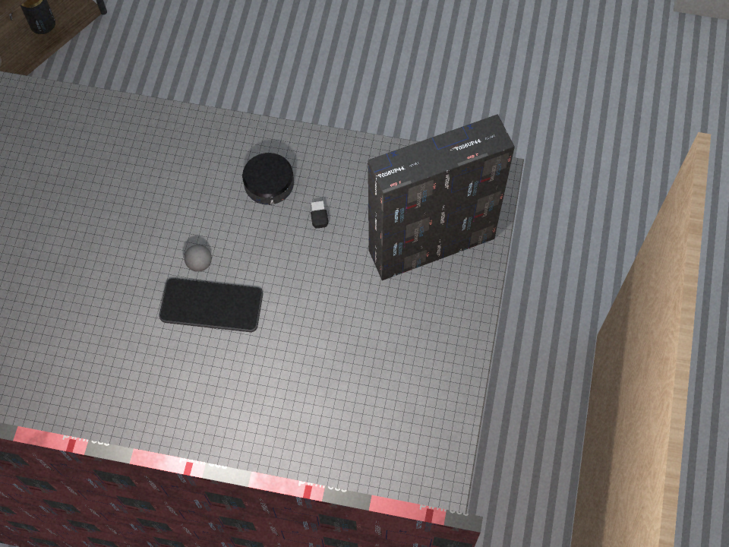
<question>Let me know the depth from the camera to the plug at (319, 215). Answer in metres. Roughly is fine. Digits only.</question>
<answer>1.9</answer>
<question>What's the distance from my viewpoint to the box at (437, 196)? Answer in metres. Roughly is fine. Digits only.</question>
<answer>1.7</answer>
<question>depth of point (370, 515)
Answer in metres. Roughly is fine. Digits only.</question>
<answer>1.5</answer>
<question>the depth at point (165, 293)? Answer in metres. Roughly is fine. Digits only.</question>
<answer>1.9</answer>
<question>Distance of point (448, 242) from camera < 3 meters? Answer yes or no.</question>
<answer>Yes.</answer>
